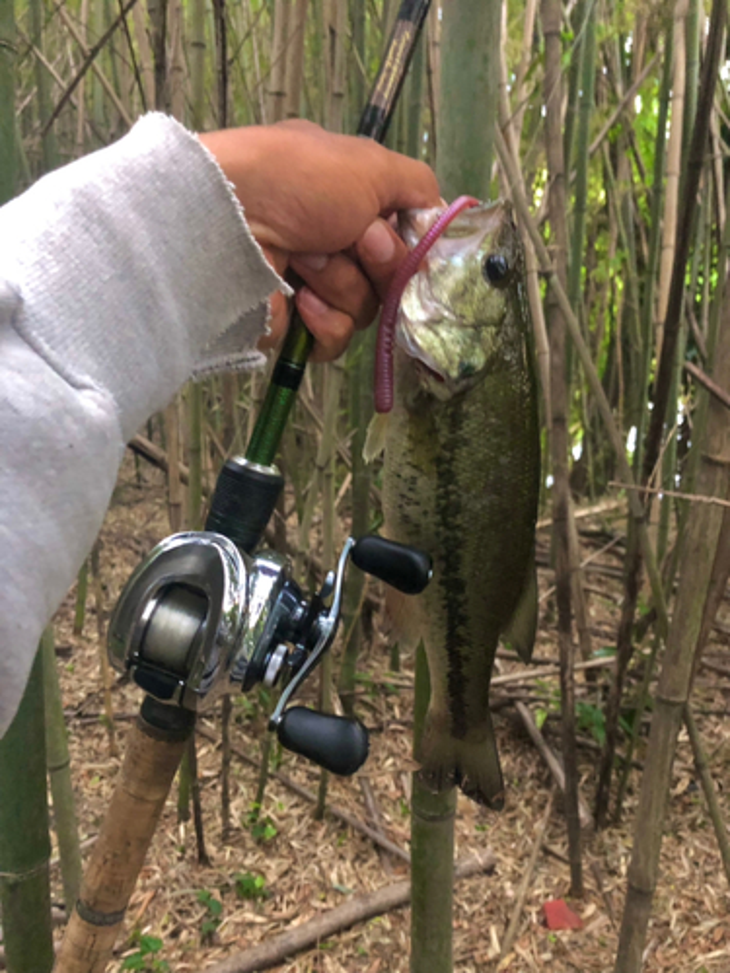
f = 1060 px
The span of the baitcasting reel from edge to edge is 10.3 cm.
